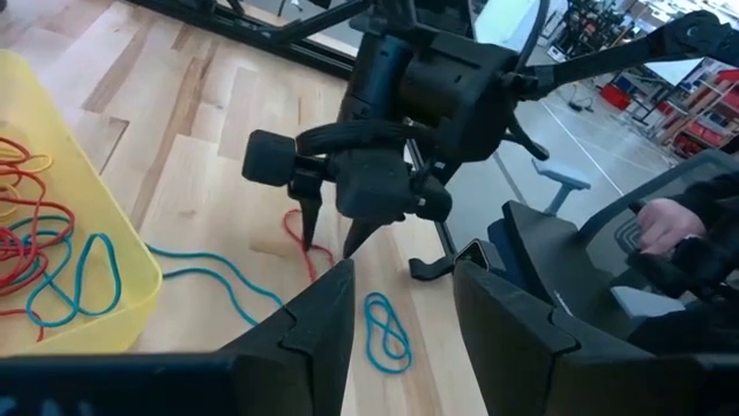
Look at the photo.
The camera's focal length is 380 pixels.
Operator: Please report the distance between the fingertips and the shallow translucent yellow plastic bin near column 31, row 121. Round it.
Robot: 36 cm
